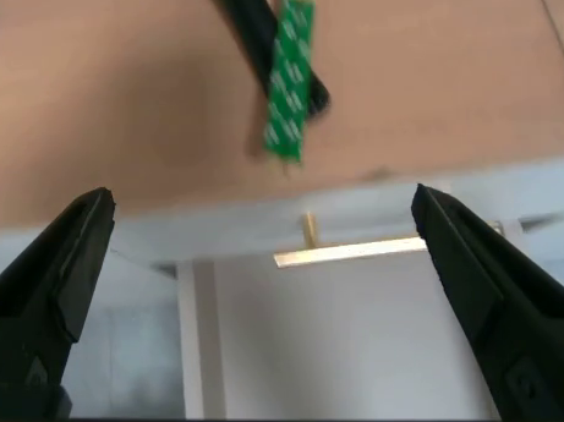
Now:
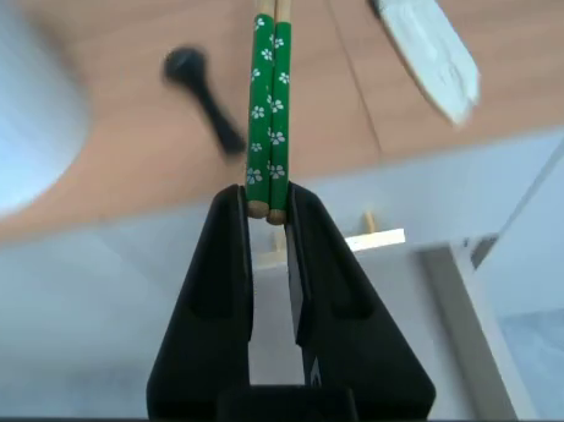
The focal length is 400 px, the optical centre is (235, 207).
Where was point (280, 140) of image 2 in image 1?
moved
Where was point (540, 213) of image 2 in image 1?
out of view
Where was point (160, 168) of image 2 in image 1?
[140, 123]
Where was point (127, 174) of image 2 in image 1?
[77, 130]
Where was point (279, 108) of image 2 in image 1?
moved
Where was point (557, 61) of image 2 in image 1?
out of view
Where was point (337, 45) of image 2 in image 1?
out of view
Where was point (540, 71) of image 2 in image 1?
out of view
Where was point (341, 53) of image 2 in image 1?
out of view
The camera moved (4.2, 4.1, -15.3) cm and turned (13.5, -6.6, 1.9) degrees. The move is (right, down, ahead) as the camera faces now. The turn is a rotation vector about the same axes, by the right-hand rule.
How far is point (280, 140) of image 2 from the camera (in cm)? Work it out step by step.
In image 1: it moved, so can't triangulate
Depth ≈ 14.3 cm
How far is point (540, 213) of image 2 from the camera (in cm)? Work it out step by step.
In image 1: out of view, so can't triangulate
Depth ≈ 39.0 cm
